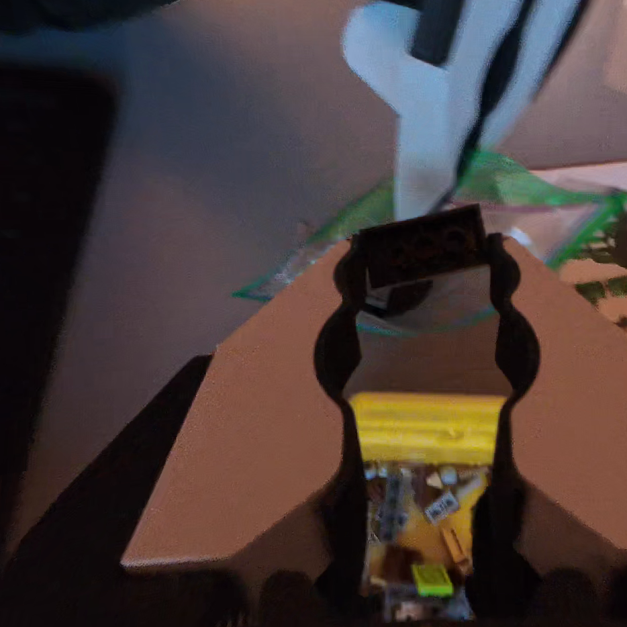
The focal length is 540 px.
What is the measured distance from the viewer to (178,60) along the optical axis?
0.379 m

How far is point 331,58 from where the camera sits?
378mm

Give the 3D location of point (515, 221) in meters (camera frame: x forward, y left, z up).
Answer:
(0.177, -0.072, 0.032)

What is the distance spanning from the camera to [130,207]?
34.2 centimetres

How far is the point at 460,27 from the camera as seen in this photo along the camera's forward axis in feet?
0.471

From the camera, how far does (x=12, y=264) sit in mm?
311

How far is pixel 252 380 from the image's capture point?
0.093 metres

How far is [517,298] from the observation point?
0.102 m

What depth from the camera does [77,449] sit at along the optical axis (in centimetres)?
29.7

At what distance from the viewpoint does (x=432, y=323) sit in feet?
0.648
